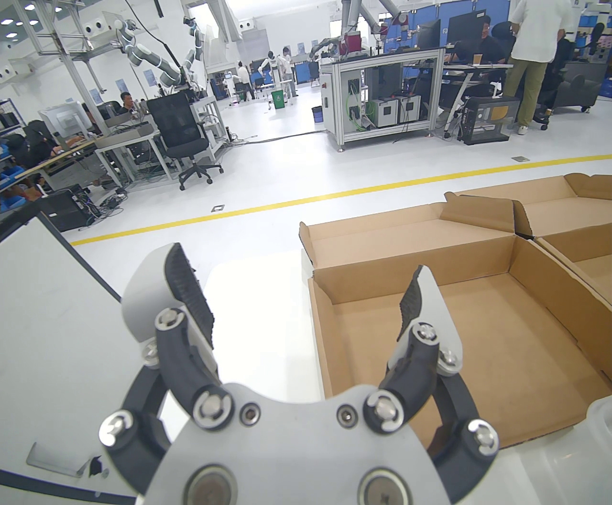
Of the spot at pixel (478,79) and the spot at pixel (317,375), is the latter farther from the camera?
nope
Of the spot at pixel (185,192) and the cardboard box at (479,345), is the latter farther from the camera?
nope
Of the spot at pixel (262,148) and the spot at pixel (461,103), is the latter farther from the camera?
nope
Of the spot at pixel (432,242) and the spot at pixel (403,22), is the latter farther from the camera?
yep
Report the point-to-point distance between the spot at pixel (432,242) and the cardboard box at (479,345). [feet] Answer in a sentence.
The spot at pixel (432,242) and the cardboard box at (479,345) are 0.5 feet apart.
